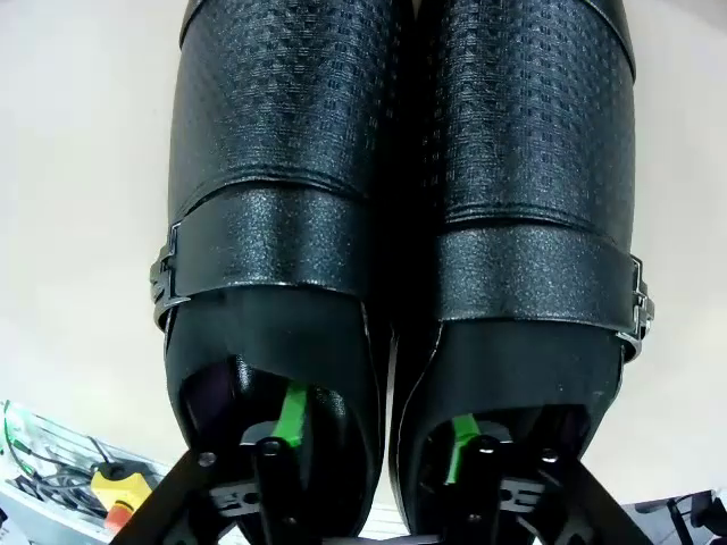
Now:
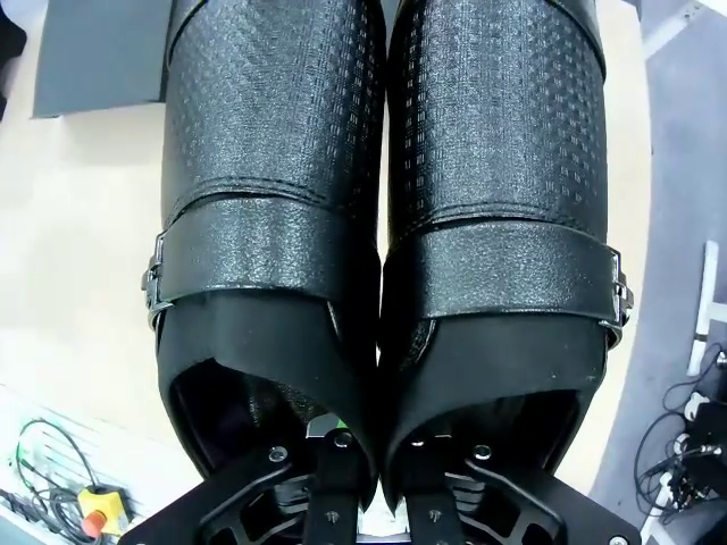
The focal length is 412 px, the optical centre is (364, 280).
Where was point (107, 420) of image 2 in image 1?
[107, 443]
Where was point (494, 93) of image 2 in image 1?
moved
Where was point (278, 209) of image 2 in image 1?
moved
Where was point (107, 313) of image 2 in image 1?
[58, 276]
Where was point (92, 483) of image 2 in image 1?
[104, 459]
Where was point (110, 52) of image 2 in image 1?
out of view
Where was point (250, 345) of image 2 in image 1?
moved
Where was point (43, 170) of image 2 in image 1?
out of view
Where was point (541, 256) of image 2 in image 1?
moved
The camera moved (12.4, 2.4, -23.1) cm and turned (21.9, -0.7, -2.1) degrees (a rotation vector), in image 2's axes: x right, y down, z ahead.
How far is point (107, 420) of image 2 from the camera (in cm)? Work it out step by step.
Match in image 1: (107, 443)
Lens distortion: too large to triangulate
Estimated depth ≈ 41.7 cm
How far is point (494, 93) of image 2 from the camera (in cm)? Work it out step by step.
Match in image 1: it moved, so can't triangulate
Estimated depth ≈ 9.3 cm
